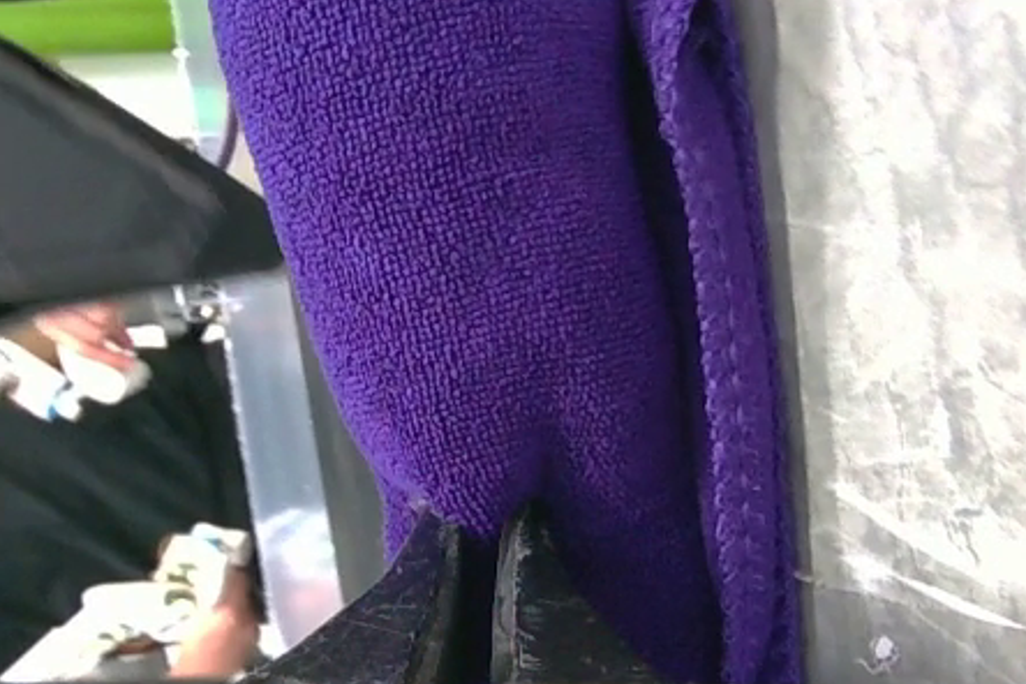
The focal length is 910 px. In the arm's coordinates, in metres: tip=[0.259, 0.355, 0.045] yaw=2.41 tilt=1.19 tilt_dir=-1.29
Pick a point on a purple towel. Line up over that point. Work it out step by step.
Purple towel: pixel (481, 56)
Where the gripper would land: (489, 521)
Offset right in the picture: about 0.012 m
Offset up in the picture: about 0.071 m
Picture right, in the arm's axes = (cos(yaw), sin(yaw)) = (cos(2.41), sin(2.41)) = (-0.744, 0.668)
Picture up, in the arm's axes = (-sin(yaw), cos(yaw)) = (-0.668, -0.744)
Move = offset right * picture right + offset up * picture up = 0.012 * (-0.744, 0.668) + 0.071 * (-0.668, -0.744) = (-0.056, -0.045) m
New position = tip + move = (0.259, 0.355) + (-0.056, -0.045) = (0.203, 0.310) m
Distance to move = sqrt((-0.056)^2 + (-0.045)^2) = 0.072 m
Lined up already (within 0.02 m)? 0.072 >= 0.02, so no
